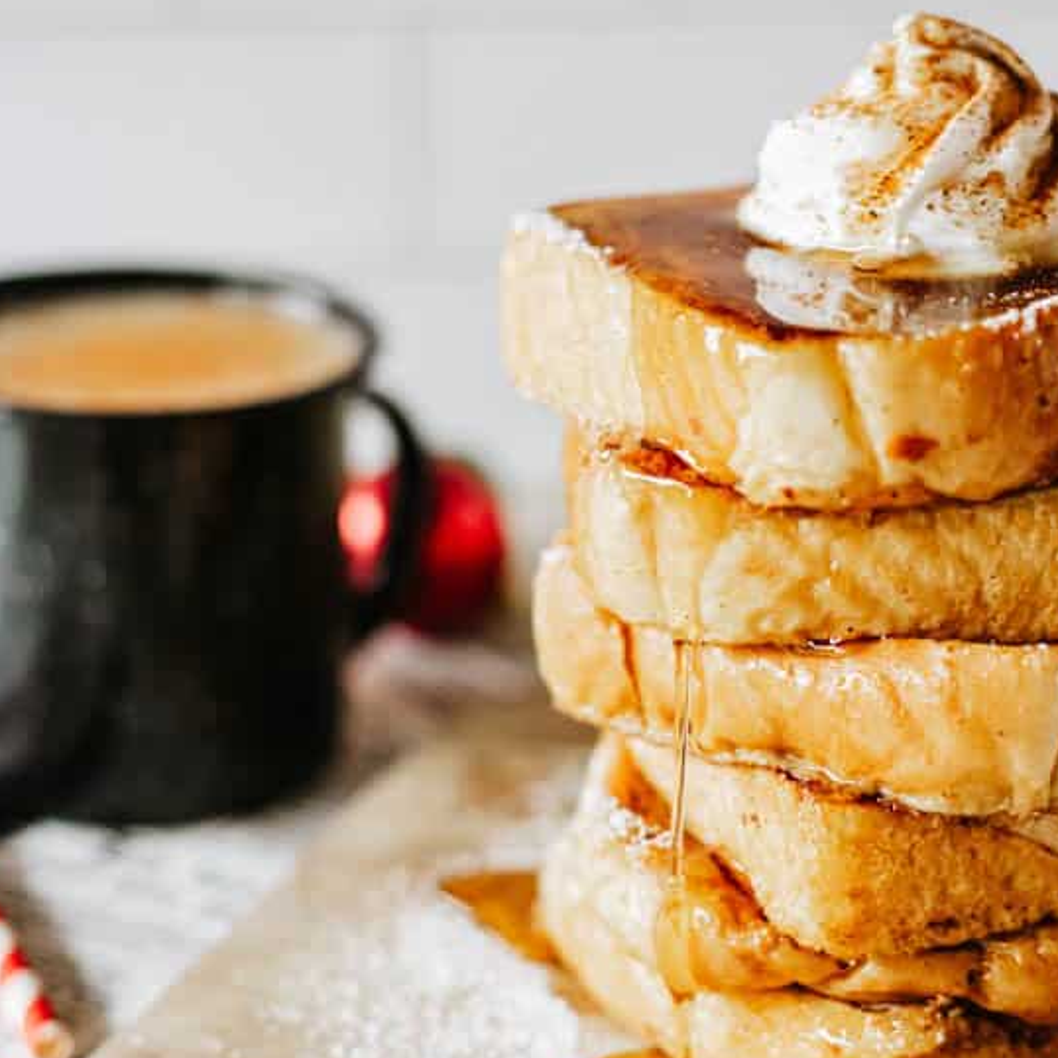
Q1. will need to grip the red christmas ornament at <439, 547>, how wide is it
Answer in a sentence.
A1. From the image, the width of the red christmas ornament at <439, 547> is estimated at 3.8 cm.

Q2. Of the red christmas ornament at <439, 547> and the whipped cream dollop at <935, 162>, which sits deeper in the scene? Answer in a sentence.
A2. Of the red christmas ornament at <439, 547> and the whipped cream dollop at <935, 162>, the one farther from the camera is the red christmas ornament.

